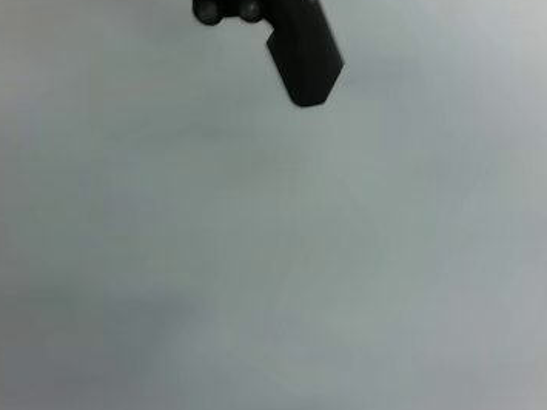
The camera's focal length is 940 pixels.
[request] Estimate the camera's range to the point at <28, 196>. Report lengths in cm. Answer in JSON.
[reply] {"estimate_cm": 27.0}
[request] Distance from the point at <174, 141> to the point at <301, 338> in cm? Answer in JSON.
[reply] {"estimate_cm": 7.0}
[request] What's the range from the camera to the point at <456, 389> in cm? Answer in JSON.
[reply] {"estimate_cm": 25.1}
[request] Estimate depth: the point at <110, 233>. Report lengths in cm. Answer in JSON.
[reply] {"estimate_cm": 26.6}
